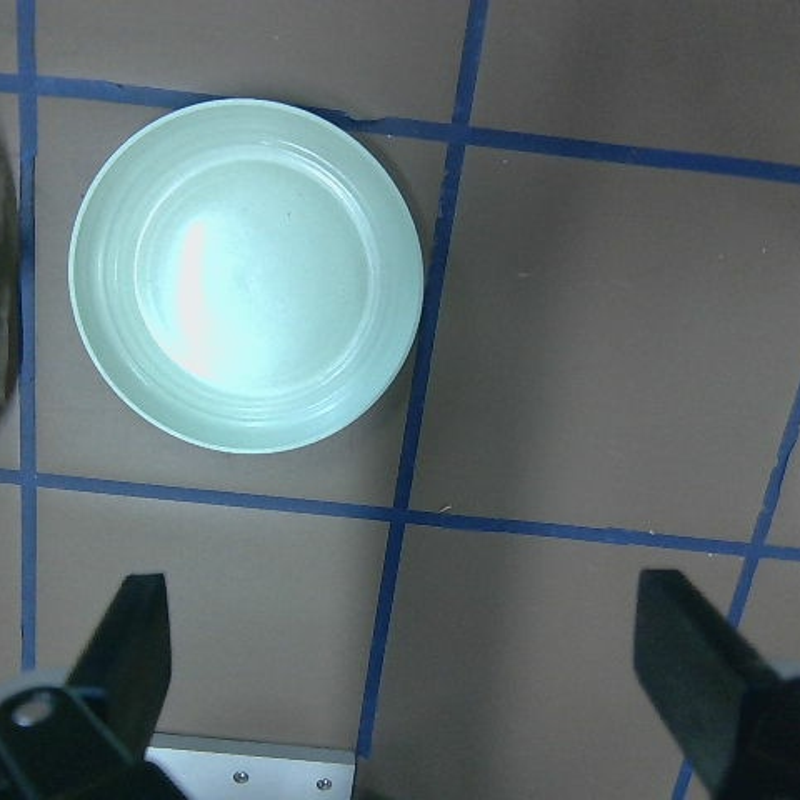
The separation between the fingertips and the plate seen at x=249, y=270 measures 31.8cm.
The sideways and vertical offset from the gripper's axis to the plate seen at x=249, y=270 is 7.3cm left and 5.0cm up.
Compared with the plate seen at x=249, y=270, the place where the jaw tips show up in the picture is lower.
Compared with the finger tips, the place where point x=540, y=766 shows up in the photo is lower.
